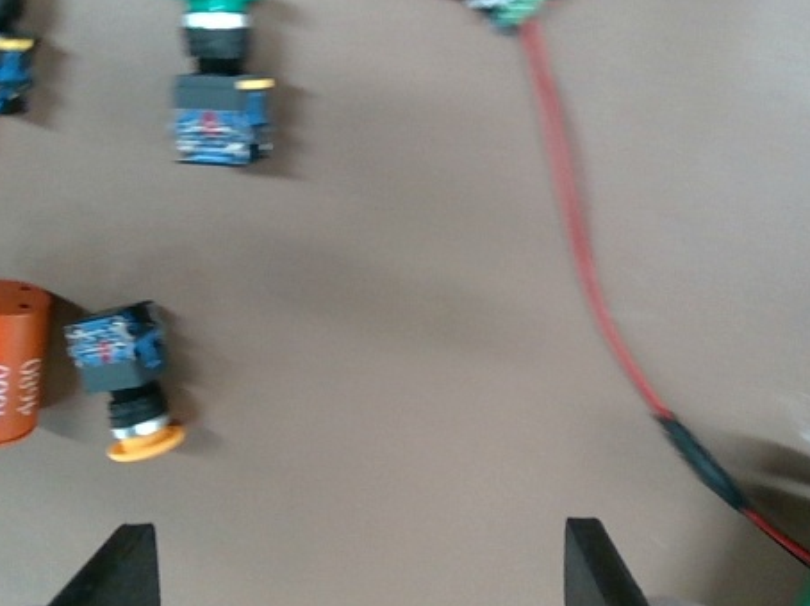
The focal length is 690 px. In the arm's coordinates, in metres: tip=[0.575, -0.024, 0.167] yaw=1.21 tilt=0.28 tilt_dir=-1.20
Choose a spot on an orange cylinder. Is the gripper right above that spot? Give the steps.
Orange cylinder: at (0, 316)
Spot straight below the gripper: (464, 305)
Gap right in the image ≈ -0.228 m
Gap up in the image ≈ -0.005 m
Image right, in the arm's axes = (cos(yaw), sin(yaw)) = (cos(1.21), sin(1.21)) = (0.353, 0.936)
Image up, in the arm's axes = (-sin(yaw), cos(yaw)) = (-0.936, 0.353)
Move = gap right × image right + gap up × image up = -0.228 × (0.353, 0.936) + (-0.005) × (-0.936, 0.353) = (-0.076, -0.215) m
Goal = tip + move = (0.575, -0.024) + (-0.076, -0.215) = (0.499, -0.239) m
Length of the move = √((-0.076)² + (-0.215)²) = 0.228 m
Lined up (within 0.02 m)? 0.228 ≥ 0.02, so no
